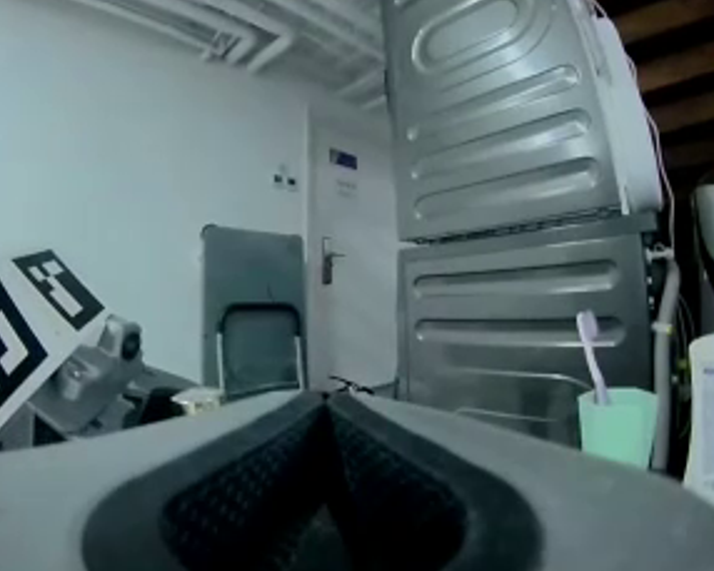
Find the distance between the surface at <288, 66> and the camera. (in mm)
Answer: 2431 mm
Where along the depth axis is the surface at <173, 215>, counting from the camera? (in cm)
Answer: 187.0 cm
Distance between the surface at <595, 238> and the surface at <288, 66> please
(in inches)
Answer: 101.2 in
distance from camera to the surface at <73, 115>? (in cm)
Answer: 145.9 cm
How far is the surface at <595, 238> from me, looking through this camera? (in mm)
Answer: 587 mm
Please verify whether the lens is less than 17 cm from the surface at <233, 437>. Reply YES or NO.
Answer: YES
